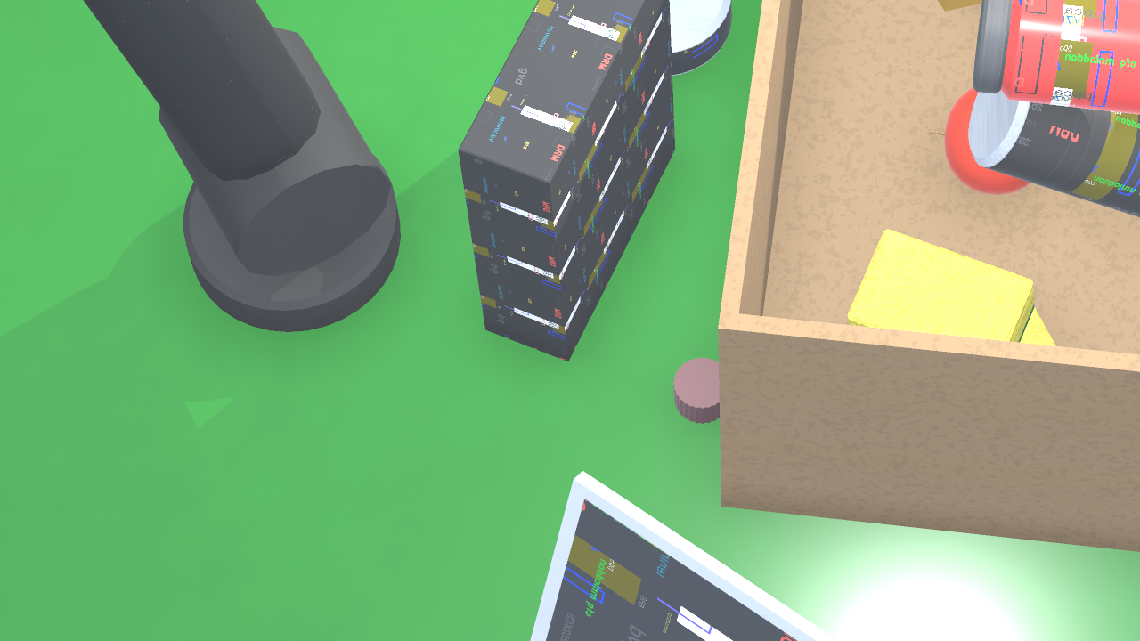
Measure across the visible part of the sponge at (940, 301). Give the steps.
True size ≈ 9.3 cm
Endpoints: (865, 275), (1023, 331)
Apparent size = sqrt((1023 - 865)^2 + (331 - 275)^2) = 168 px
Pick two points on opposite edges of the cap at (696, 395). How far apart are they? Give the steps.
True size ≈ 3.6 cm
Endpoints: (696, 359), (696, 422)
Apparent size = 422 - 359 = 63 px
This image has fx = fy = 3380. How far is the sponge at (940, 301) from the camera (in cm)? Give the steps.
Depth = focal length * true size / apparent size = 3380 * 9.3 / 168 = 187.1 cm
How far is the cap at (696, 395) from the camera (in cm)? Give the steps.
Depth = focal length * true size / apparent size = 3380 * 3.6 / 63 = 193.1 cm
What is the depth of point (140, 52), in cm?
172.6
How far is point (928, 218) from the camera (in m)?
1.992
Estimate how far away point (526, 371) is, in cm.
196.2
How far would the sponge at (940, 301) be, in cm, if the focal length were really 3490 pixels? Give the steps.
Depth = focal length * true size / apparent size = 3490 * 9.3 / 168 = 193.2 cm
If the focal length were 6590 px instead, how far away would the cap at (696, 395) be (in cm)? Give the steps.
Depth = focal length * true size / apparent size = 6590 * 3.6 / 63 = 376.6 cm
